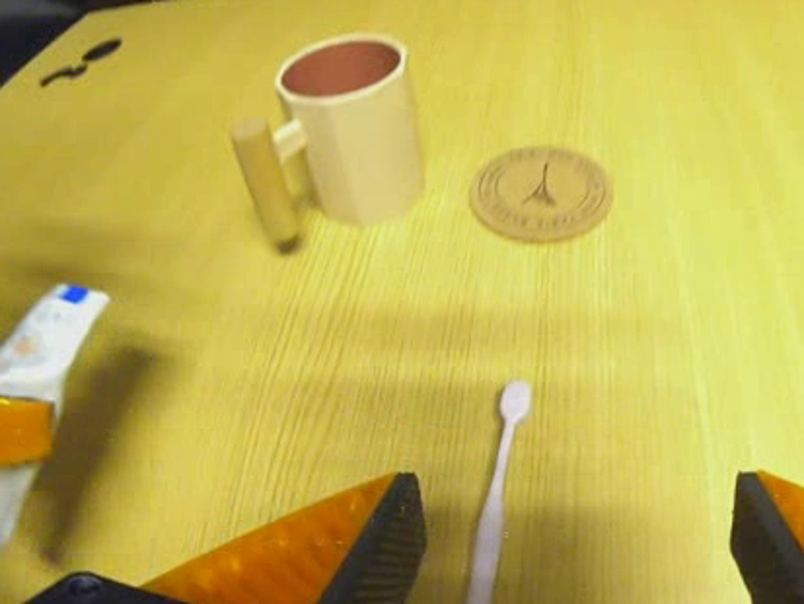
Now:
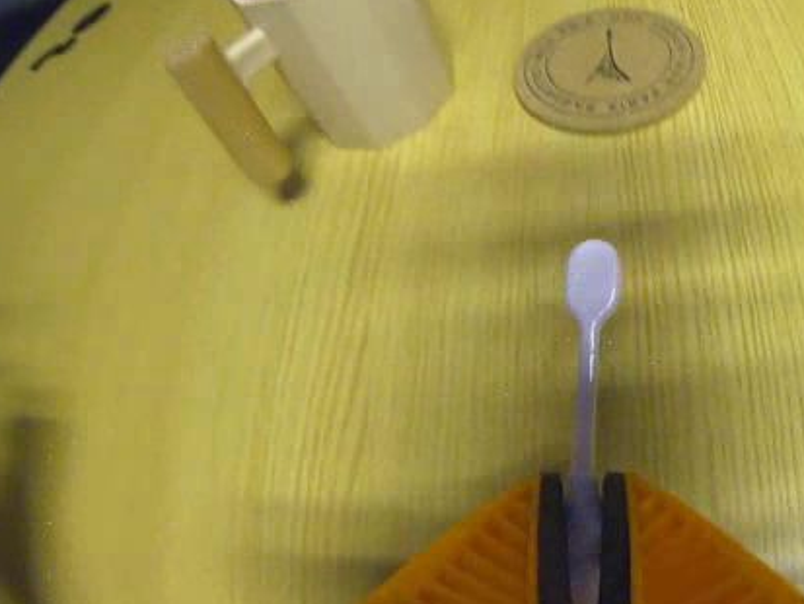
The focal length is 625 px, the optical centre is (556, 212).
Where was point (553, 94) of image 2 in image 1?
[498, 207]
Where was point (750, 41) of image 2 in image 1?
[650, 185]
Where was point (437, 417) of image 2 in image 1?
[383, 423]
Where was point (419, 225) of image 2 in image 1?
[385, 288]
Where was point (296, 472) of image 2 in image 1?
[269, 453]
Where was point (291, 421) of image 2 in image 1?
[269, 416]
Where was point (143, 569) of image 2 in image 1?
[118, 522]
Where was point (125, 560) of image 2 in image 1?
[102, 513]
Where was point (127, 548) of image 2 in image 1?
[106, 504]
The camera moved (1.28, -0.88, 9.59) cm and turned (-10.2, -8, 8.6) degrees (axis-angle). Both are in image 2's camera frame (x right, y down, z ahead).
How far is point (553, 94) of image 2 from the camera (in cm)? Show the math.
In image 1: (498, 207)
Lens distortion: too large to triangulate
Depth by eye ~ 27.8 cm
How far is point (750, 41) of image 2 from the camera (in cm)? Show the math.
In image 1: (650, 185)
Lens distortion: too large to triangulate
Depth by eye ~ 27.9 cm
